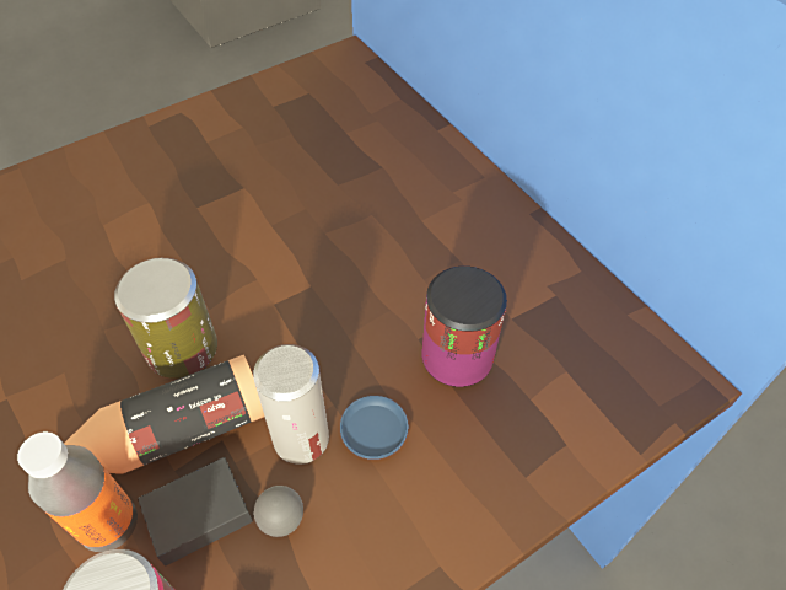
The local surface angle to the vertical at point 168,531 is 90°.
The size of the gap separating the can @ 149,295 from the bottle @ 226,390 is 22 millimeters.
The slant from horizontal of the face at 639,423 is 0°.
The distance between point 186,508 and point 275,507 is 81 millimeters.
